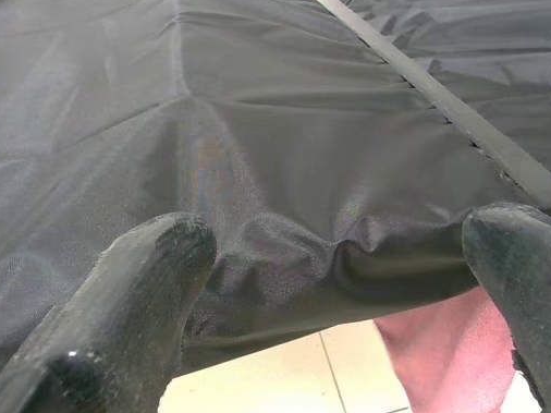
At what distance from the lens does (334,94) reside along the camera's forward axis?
0.19 metres

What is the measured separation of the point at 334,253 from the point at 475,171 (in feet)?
0.21

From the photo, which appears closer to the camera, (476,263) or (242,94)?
(476,263)

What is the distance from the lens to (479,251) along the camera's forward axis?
3.66 inches

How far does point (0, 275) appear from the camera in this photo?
0.431 feet

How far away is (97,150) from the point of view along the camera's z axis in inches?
6.52

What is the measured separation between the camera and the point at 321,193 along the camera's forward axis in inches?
5.99

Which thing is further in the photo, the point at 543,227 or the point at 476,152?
the point at 476,152

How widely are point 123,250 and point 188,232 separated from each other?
1.4 cm

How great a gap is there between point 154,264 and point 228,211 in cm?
7.1

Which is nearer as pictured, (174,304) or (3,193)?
(174,304)

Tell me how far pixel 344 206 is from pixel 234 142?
4.6 cm

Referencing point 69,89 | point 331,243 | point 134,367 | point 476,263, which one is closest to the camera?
point 134,367

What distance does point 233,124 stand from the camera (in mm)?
167

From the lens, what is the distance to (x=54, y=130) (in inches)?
7.31

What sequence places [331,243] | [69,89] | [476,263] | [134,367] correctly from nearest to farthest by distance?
[134,367]
[476,263]
[331,243]
[69,89]

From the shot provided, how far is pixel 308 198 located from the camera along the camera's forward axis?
0.15 metres

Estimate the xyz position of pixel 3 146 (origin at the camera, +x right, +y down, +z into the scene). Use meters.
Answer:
(-0.108, -0.024, 0.182)

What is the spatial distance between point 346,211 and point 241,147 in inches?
1.75

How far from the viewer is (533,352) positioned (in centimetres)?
7.7

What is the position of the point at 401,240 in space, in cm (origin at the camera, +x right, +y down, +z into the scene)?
(4.1, 1.1, 14.4)

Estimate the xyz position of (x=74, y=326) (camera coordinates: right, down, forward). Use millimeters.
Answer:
(-27, 16, 63)

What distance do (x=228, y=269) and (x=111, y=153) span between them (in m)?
0.06
